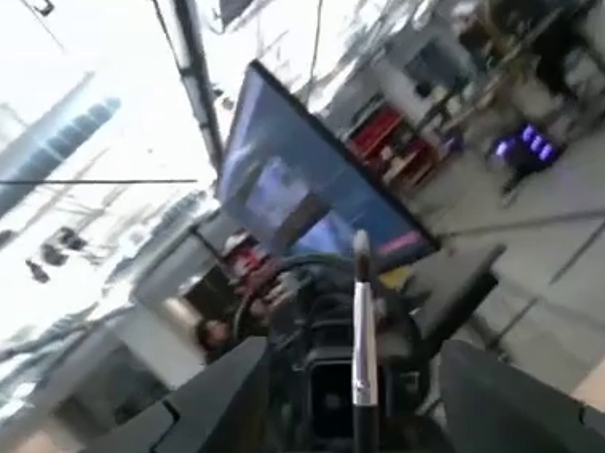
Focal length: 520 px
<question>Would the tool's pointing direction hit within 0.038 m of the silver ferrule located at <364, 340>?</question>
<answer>Yes.</answer>
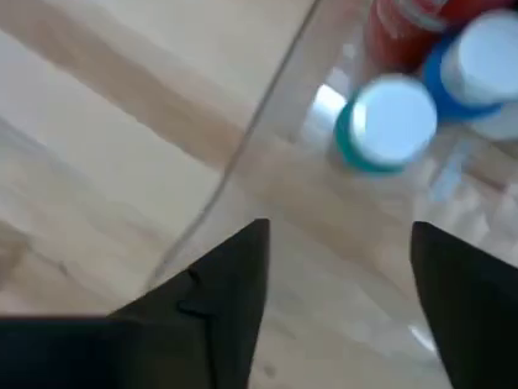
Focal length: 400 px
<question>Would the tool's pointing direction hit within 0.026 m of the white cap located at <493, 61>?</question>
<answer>No.</answer>
